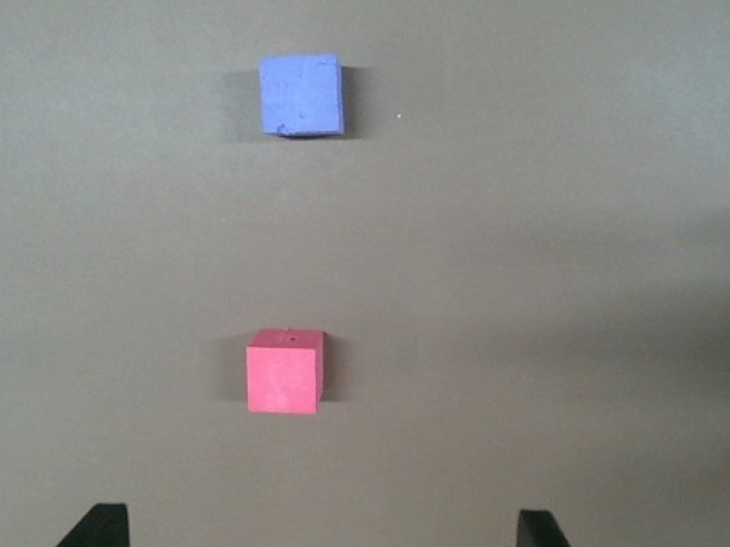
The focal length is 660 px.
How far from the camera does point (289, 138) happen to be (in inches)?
23.11

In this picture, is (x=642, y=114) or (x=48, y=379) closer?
(x=642, y=114)

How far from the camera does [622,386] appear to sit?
2.008 feet

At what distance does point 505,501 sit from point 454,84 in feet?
1.301

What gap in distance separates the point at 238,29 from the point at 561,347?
1.326 feet

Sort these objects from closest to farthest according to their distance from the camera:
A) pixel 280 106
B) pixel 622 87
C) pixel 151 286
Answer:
pixel 280 106, pixel 622 87, pixel 151 286

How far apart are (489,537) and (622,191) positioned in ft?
1.167

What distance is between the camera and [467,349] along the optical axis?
24.09 inches

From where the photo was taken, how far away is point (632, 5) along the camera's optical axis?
55.7cm

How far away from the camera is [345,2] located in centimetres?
56.6

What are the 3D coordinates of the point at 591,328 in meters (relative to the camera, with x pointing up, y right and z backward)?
(-0.051, 0.209, -0.604)

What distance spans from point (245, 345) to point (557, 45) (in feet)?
1.265

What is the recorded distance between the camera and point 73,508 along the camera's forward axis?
657 millimetres

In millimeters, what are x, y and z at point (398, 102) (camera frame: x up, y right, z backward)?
(148, 29, -579)

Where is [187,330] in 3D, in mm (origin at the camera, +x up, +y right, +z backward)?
(-54, -168, -620)

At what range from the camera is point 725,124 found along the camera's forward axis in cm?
57.0

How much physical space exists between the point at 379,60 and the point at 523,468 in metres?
0.401

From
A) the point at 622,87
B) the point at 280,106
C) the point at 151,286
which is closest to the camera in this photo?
the point at 280,106

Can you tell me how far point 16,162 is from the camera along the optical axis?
60.0cm

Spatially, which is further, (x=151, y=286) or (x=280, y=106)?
(x=151, y=286)

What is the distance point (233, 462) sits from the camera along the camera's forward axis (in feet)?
2.102

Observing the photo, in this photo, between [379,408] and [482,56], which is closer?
[482,56]

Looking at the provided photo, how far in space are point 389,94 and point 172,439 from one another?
15.21 inches
